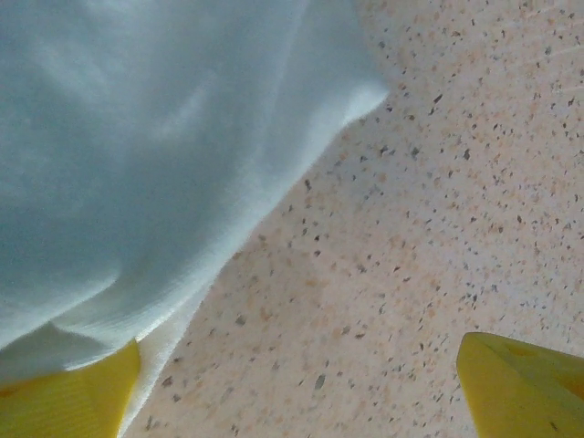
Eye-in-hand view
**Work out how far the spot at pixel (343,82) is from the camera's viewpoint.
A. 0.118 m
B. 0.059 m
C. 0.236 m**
A.

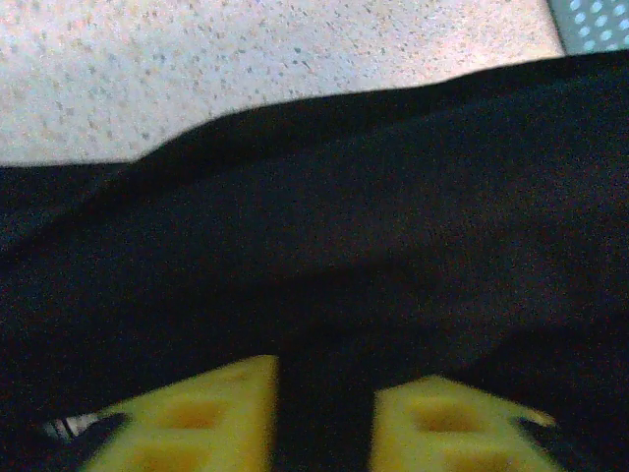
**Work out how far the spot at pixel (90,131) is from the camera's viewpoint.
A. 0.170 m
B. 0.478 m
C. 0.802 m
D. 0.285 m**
A.

